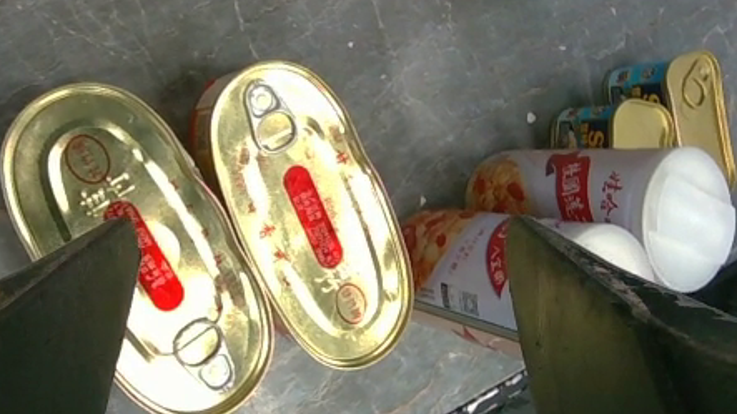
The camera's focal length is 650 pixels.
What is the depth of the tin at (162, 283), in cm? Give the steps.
Physical span: about 14.5 cm
Endpoints: (37, 101), (242, 399)
Span in the image = sqrt((242 - 37)^2 + (399 - 101)^2) = 362 px
Distance = focal length * physical span / span in the image = 650 * 14.5 / 362 = 26.0 cm
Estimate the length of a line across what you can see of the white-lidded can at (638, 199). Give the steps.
Physical span: about 11.1 cm
Endpoints: (519, 151), (732, 238)
Span in the image = sqrt((732 - 519)^2 + (238 - 151)^2) = 230 px
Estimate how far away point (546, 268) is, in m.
0.12
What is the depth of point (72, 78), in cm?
28.2
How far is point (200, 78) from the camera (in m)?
0.31
